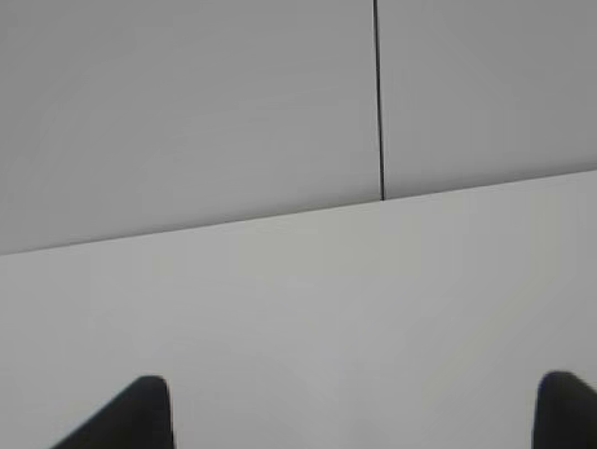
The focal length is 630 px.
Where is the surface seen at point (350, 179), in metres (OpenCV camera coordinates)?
(0.043, -0.038, 0.525)

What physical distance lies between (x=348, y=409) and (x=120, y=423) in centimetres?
27.5

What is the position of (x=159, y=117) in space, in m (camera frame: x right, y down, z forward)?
(-0.102, -0.079, 0.478)

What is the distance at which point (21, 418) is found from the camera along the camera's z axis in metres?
0.385

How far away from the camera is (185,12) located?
430 millimetres

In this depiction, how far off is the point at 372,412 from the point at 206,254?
19.9 centimetres

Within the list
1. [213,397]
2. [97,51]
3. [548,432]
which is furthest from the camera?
[97,51]

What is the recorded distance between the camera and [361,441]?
340 mm

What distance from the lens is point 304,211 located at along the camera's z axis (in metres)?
0.539

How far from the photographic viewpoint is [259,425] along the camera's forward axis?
35.7cm

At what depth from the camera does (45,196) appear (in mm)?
507

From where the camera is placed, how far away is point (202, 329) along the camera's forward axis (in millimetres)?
427

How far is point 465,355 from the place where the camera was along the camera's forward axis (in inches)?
14.92

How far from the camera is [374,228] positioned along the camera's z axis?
49.5 cm

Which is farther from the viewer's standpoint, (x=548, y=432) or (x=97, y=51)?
(x=97, y=51)

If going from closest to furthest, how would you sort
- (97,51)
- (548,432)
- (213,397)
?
(548,432)
(213,397)
(97,51)

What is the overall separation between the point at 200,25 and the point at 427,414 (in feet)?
0.948

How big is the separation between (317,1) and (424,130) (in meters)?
0.137

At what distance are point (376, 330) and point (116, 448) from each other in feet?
1.054

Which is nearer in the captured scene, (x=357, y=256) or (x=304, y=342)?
(x=304, y=342)

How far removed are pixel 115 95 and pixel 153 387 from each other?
15.21 inches

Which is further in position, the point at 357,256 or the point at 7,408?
the point at 357,256

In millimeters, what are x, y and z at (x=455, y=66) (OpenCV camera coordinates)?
(119, -119, 476)
